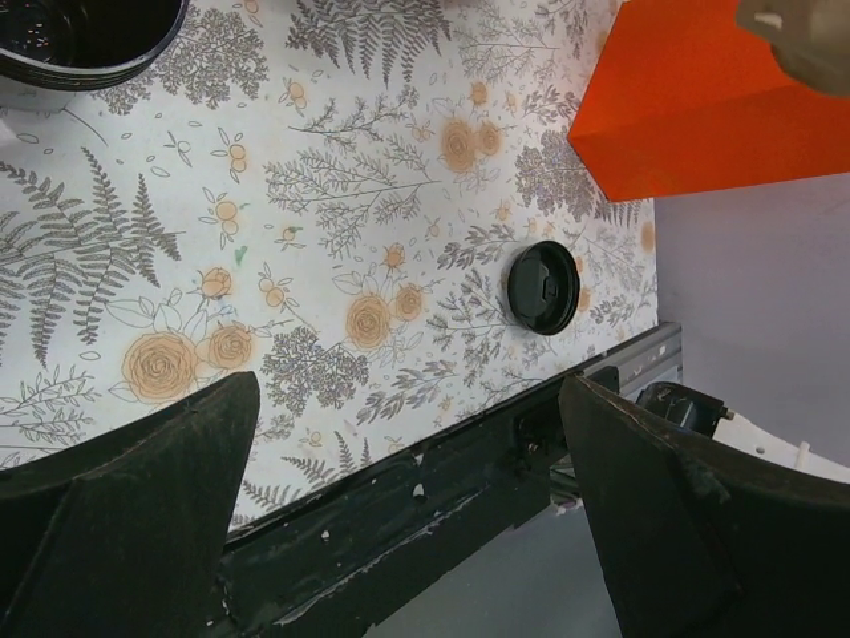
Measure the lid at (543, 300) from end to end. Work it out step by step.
Physical span ≈ 9.0 cm
Edge pixels: (543, 242), (543, 334)
Apparent span = 334 - 242 = 92 px
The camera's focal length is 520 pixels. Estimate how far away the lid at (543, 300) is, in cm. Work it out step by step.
Depth = focal length × physical span / apparent span = 520 × 9.0 / 92 = 50.9 cm
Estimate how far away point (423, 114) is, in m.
0.411
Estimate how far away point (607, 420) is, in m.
0.114
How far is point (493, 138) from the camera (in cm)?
46.9
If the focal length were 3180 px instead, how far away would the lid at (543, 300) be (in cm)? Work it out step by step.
Depth = focal length × physical span / apparent span = 3180 × 9.0 / 92 = 311.1 cm
